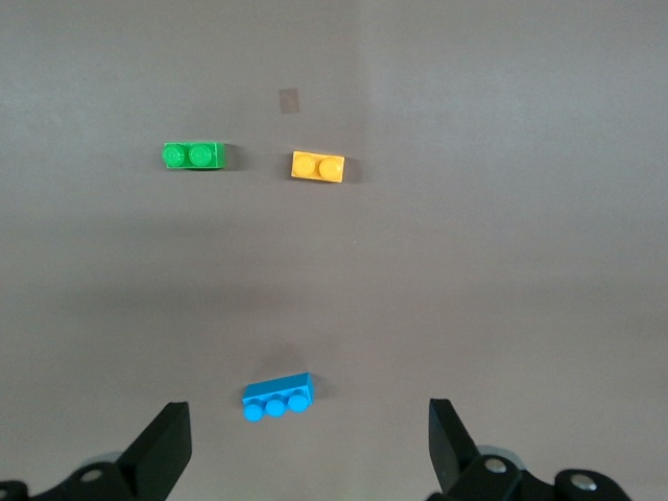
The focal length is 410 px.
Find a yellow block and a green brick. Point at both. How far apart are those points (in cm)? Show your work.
Yellow block: pixel (309, 166), depth ≈ 48.6 cm
Green brick: pixel (180, 156), depth ≈ 47.5 cm
Offset in the image plane ≈ 15.2 cm
Depth offset = 48.6 − 47.5 = 1.1 cm
Straight-line distance = √(offset in the image plane² + depth offset²) = √(15.2² + 1.1²) = 15.2 cm
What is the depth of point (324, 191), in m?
0.539
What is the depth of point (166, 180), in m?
0.531
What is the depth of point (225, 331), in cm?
58.4
